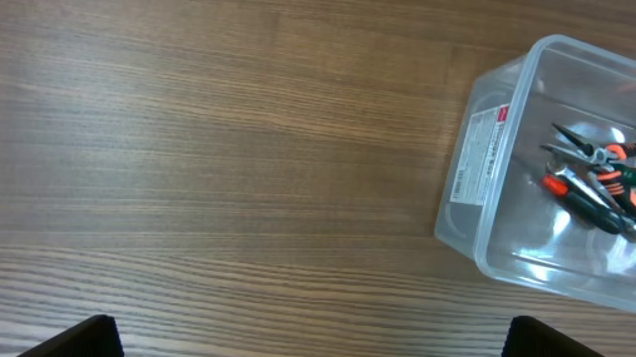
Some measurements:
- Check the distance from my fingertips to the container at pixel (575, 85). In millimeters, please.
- 401 mm
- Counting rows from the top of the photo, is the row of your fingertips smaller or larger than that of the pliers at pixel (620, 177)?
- larger
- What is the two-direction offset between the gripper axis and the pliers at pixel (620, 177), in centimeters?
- right 29.7 cm; down 8.8 cm
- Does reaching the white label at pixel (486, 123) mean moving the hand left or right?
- right
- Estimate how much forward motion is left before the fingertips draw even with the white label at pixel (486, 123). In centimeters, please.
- 25.1 cm
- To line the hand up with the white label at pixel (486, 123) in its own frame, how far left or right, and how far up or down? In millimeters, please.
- right 139 mm; down 23 mm
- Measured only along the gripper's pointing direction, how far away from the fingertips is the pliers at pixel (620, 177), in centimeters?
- 29.0 cm
